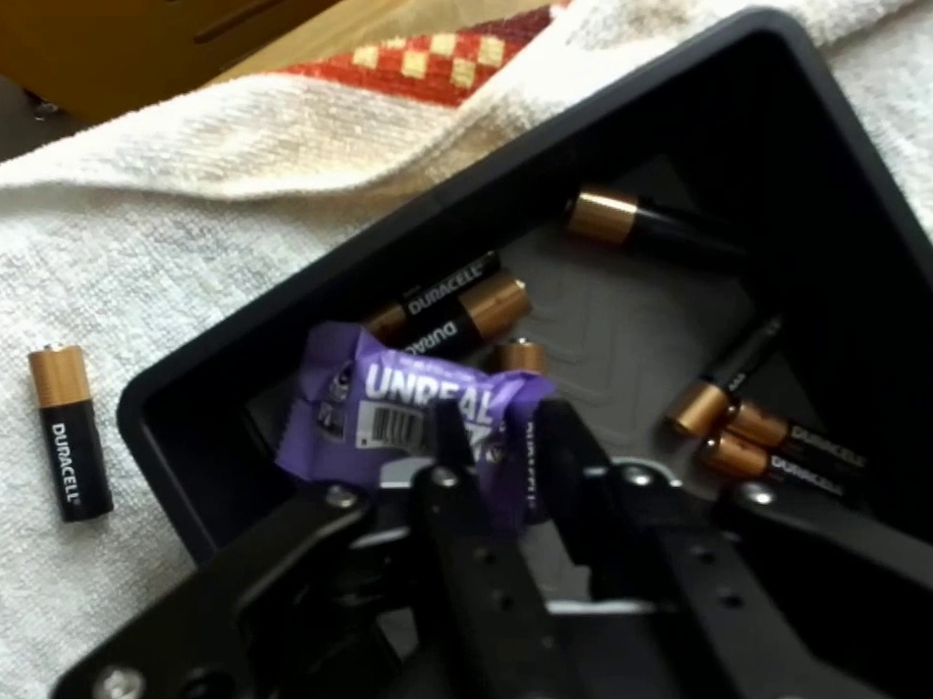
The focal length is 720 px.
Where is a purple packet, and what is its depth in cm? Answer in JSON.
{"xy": [381, 421], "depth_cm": 16.6}
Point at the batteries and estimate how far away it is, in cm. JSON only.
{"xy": [468, 317], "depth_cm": 18.7}
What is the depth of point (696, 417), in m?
0.191
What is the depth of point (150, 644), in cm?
8.7
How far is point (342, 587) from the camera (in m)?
0.119
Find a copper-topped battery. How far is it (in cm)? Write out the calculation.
Location: (72, 432)
Opposite edges: (53, 348), (87, 520)
Apparent size = √((87 − 53)² + (520 − 348)²) = 175 px
True size ≈ 4.7 cm
Distance = focal length × true size ÷ apparent size = 720 × 4.7 ÷ 175 = 19.3 cm
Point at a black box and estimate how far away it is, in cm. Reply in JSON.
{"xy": [773, 119], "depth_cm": 16.0}
